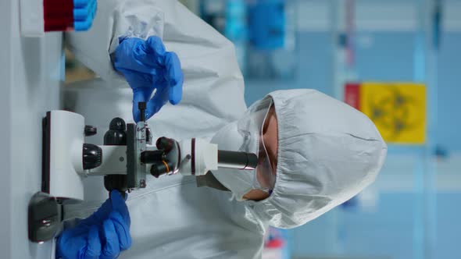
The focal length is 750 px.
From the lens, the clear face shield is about 132 centimeters away.
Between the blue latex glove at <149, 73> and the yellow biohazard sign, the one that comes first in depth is the blue latex glove.
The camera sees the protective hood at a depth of 128 centimeters.
